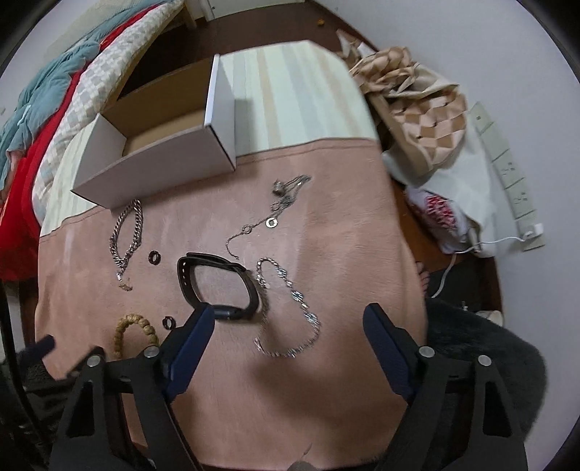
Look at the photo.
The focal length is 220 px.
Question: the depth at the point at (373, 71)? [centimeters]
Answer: That's 42.4 centimeters.

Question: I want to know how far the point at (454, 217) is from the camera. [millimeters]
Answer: About 418 millimeters from the camera.

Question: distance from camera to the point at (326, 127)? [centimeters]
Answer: 20.2 centimeters from the camera.

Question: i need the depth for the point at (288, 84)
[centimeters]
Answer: It's about 22.1 centimeters away.

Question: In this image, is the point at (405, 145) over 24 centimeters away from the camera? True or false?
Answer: true

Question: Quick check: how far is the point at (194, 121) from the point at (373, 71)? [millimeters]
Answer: Close to 501 millimeters.

